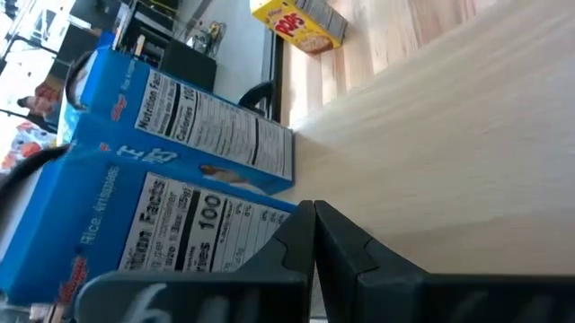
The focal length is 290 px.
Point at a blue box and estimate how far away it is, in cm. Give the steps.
Position in the image: (232, 146)
Edges: (74, 82), (293, 181)
Size in pixels = √((293 - 74)² + (181 - 82)²) = 240 px
Real size ≈ 12.3 cm
Depth = focal length · real size / size in pixels = 290 · 12.3 / 240 = 14.9 cm
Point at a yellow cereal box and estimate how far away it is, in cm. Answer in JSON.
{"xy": [304, 21], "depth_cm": 39.3}
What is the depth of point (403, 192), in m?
0.124
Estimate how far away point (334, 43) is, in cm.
42.7
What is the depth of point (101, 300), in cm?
3.5
